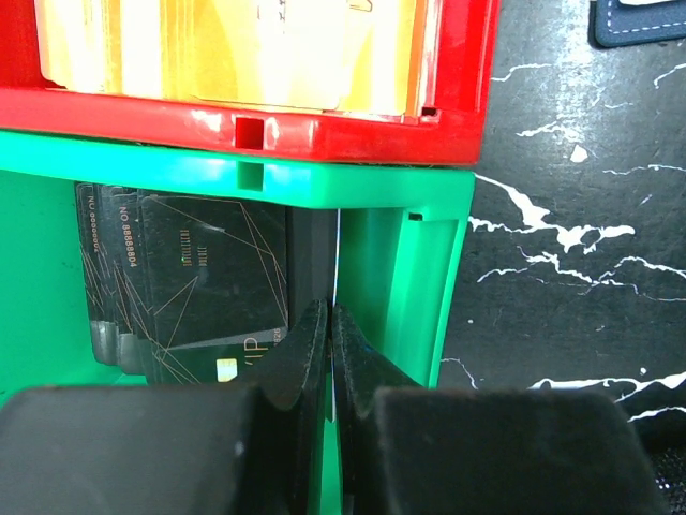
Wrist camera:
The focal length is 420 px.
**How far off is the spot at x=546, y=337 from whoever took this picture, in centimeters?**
It's roughly 17.3 centimeters from the lens.

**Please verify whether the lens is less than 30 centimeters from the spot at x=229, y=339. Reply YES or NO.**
YES

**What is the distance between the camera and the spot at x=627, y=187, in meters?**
Approximately 0.153 meters.

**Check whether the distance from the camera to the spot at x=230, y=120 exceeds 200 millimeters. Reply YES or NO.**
NO

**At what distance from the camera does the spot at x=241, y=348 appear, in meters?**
I'd estimate 0.186 meters.

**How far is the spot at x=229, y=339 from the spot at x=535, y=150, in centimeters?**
I get 14.6 centimeters.

